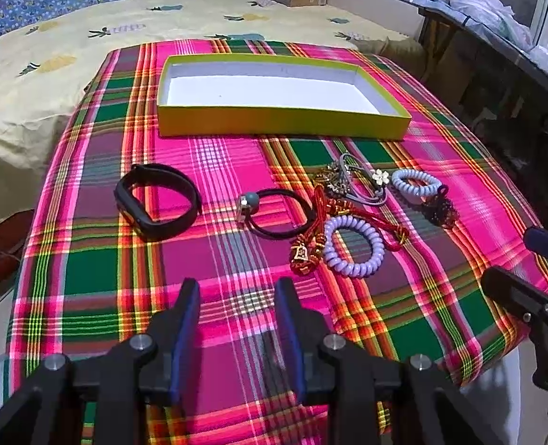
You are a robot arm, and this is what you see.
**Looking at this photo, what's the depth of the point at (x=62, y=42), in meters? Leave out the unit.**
0.62

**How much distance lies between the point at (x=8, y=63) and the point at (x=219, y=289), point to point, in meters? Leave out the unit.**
0.99

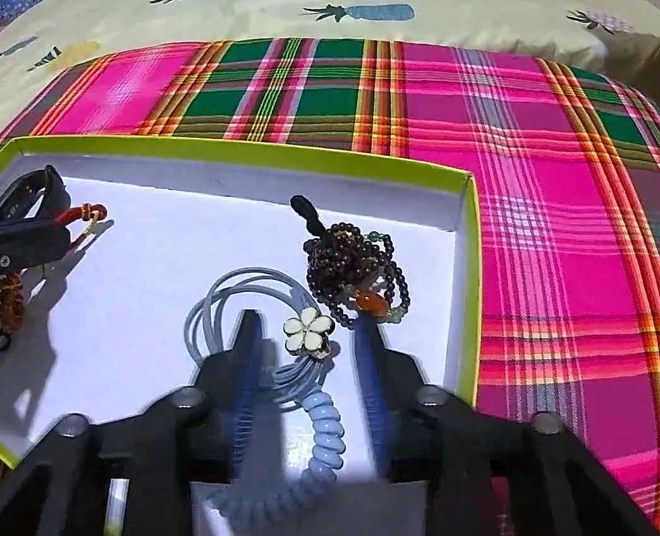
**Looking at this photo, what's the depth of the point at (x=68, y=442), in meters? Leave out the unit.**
0.06

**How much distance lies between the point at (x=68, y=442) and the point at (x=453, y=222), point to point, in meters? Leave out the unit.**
0.15

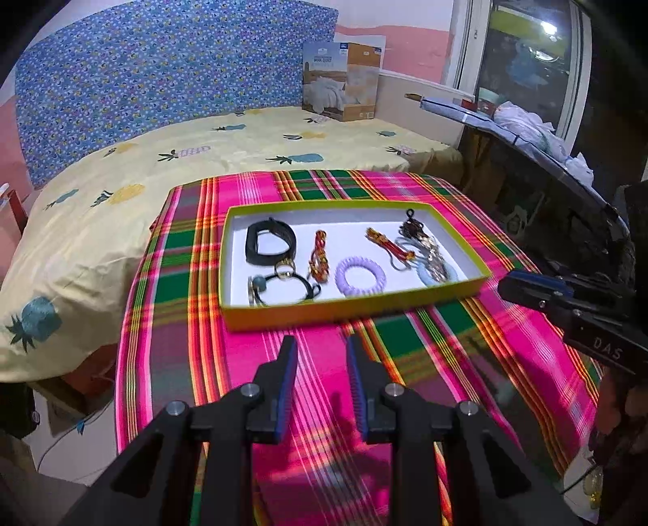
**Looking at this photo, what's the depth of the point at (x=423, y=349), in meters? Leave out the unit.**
0.20

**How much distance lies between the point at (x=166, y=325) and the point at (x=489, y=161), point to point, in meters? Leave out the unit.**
1.27

